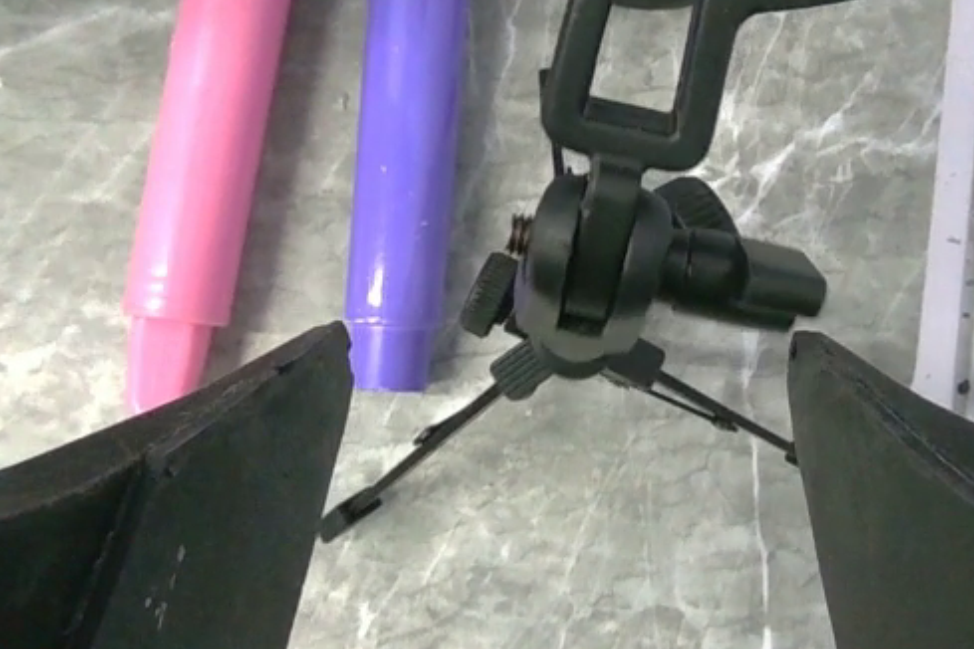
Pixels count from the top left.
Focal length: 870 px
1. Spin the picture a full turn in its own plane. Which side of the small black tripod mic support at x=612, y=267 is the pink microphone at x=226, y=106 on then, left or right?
left
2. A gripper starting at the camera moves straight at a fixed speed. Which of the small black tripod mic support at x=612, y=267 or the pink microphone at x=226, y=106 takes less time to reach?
the small black tripod mic support
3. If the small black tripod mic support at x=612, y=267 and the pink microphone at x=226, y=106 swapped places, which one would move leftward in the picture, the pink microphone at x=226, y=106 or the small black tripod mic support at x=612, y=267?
the small black tripod mic support
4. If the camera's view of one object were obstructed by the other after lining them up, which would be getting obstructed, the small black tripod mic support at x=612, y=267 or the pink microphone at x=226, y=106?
the pink microphone
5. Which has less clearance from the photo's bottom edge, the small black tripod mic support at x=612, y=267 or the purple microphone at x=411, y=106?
the small black tripod mic support
